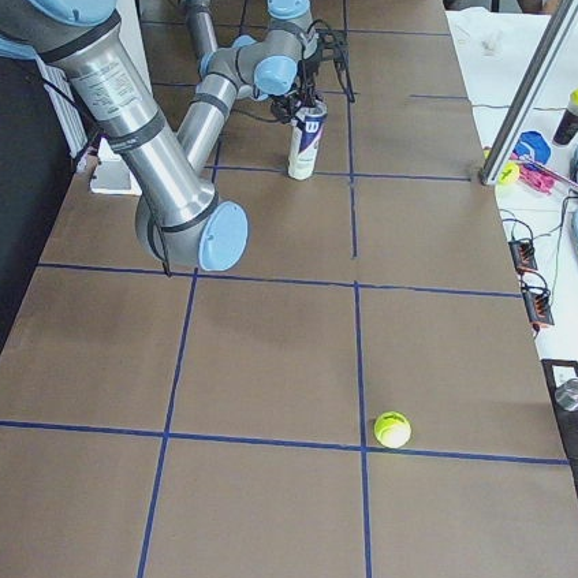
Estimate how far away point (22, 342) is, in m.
1.149
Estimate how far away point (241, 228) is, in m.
0.862
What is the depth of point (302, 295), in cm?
122.1
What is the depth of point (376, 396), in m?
1.070
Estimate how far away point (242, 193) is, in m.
1.418
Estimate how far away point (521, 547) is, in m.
0.905
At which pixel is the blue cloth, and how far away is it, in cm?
(532, 144), 169.2 cm
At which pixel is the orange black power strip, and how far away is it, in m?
(539, 308), 1.280 m
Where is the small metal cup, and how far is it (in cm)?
(571, 394), 108.5 cm
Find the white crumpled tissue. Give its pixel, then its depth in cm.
(491, 40), 203.7 cm
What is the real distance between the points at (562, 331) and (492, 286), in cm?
23.4
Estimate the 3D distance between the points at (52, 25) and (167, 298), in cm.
71.4
